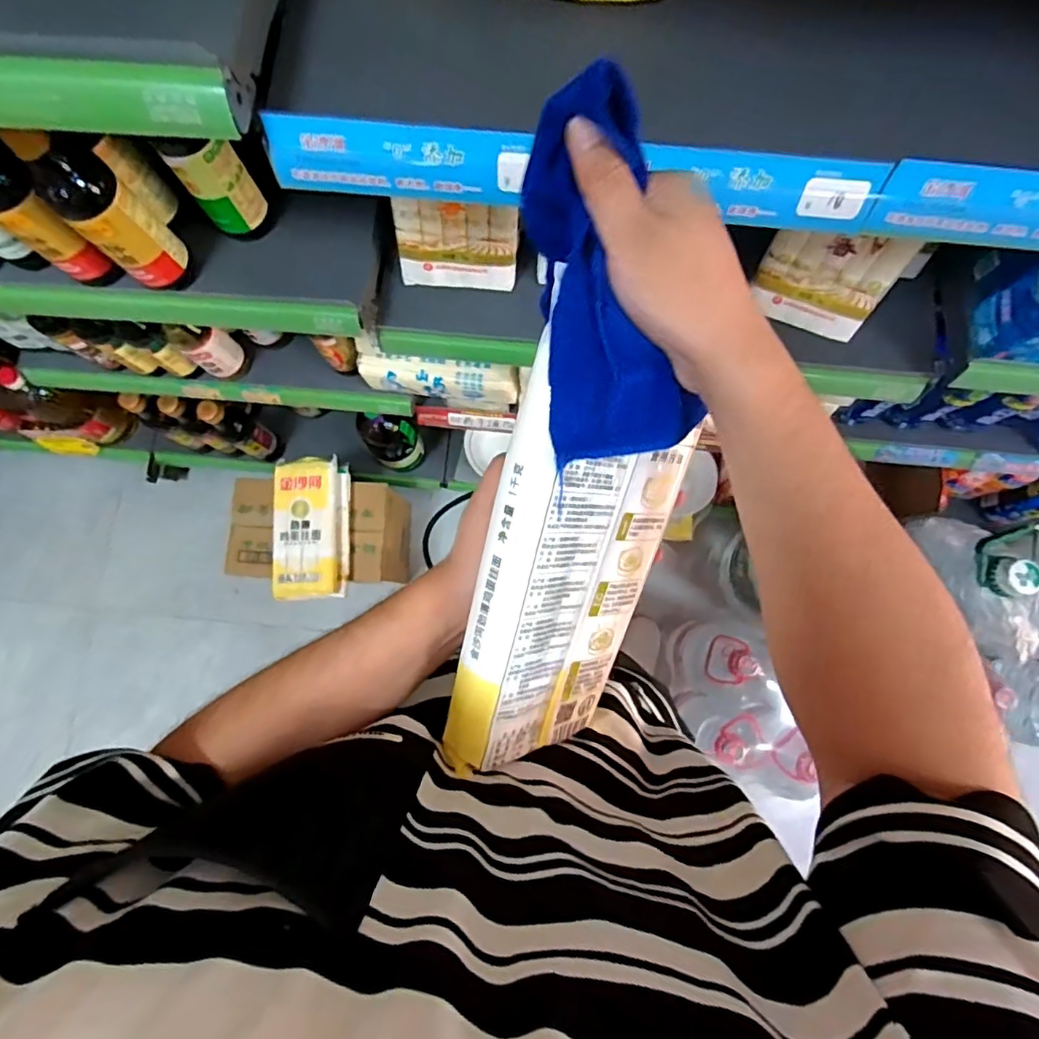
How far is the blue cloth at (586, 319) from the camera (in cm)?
26.6
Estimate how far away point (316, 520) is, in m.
1.085
